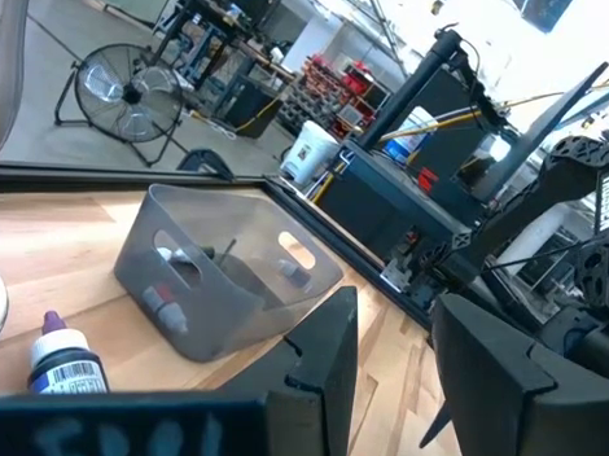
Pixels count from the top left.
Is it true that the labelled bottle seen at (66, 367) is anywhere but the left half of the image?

no

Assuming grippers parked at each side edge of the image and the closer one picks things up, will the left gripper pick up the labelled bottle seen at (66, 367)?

yes

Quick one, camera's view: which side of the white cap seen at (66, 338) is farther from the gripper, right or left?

left

